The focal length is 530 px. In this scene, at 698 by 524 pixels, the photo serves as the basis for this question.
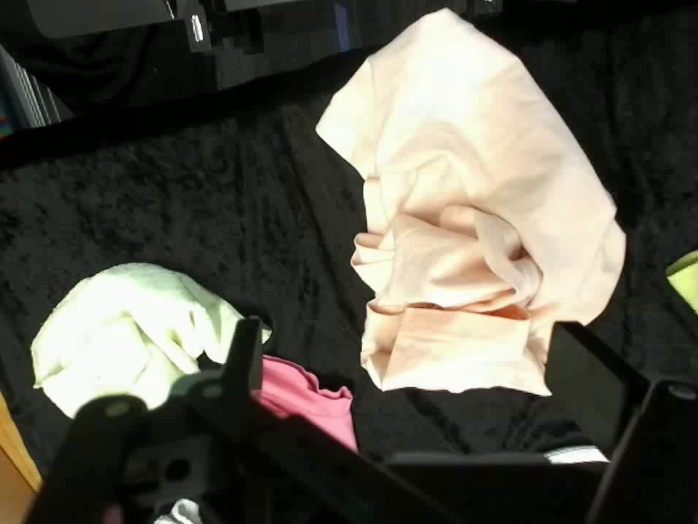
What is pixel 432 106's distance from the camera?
1.155 ft

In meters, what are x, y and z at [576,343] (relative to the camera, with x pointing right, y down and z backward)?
(0.061, 0.022, -0.149)

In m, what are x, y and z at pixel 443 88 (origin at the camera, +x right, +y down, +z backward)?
(0.059, -0.110, -0.346)

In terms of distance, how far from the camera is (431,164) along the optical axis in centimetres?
37.1

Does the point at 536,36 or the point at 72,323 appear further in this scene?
the point at 72,323

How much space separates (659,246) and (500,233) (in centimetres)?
13.8

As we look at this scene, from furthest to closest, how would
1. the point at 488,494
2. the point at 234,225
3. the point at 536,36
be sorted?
1. the point at 234,225
2. the point at 536,36
3. the point at 488,494

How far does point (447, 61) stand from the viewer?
339 millimetres

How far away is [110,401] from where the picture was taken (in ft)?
0.337

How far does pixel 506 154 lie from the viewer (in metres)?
0.349

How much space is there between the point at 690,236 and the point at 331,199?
0.841 ft

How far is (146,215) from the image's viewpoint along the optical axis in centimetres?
47.0

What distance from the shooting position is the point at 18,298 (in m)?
0.541

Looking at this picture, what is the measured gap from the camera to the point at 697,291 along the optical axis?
396mm

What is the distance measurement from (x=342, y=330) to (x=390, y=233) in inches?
4.83

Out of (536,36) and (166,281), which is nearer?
(536,36)

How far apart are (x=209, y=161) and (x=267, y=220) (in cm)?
6.9

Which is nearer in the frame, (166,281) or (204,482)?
(204,482)

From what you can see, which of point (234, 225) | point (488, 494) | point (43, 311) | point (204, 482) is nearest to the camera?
point (488, 494)

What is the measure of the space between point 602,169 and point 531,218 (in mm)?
77

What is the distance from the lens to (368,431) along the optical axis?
0.532 m

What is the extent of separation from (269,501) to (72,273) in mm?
495

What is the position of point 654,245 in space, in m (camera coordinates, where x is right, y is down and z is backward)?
(0.216, -0.012, -0.399)
